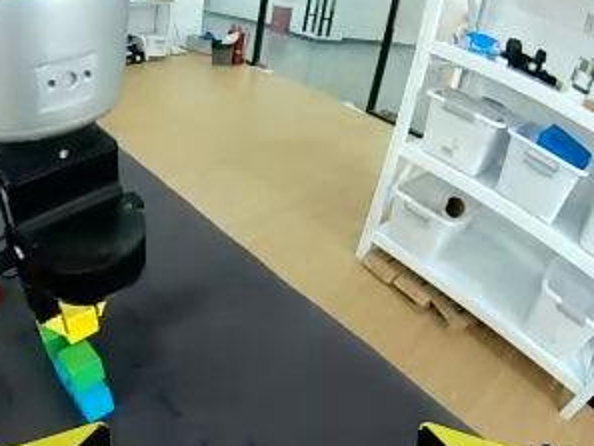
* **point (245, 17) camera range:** 408 centimetres
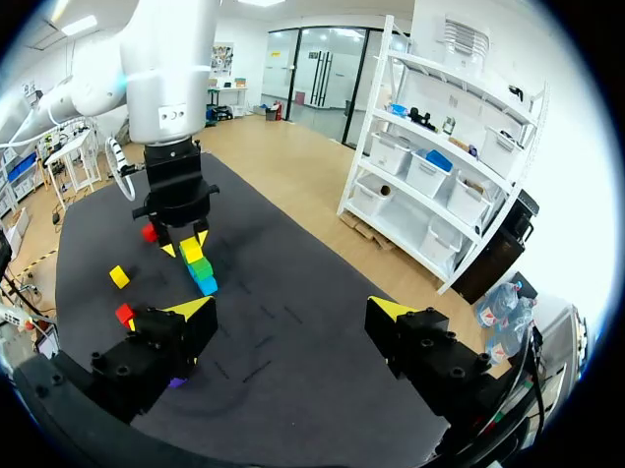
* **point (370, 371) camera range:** 30 centimetres
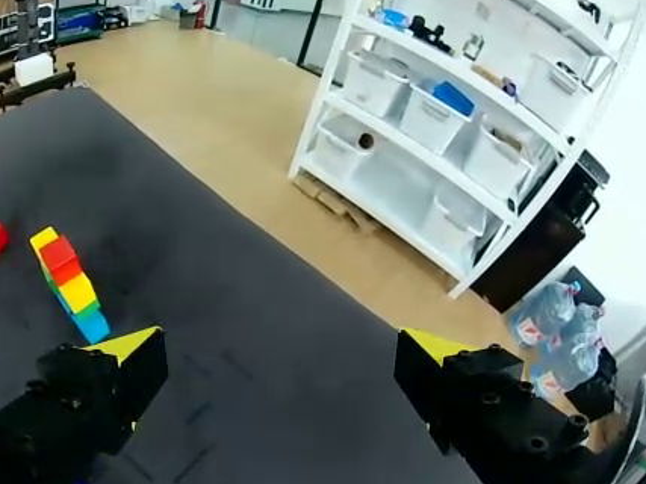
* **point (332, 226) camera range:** 165 centimetres
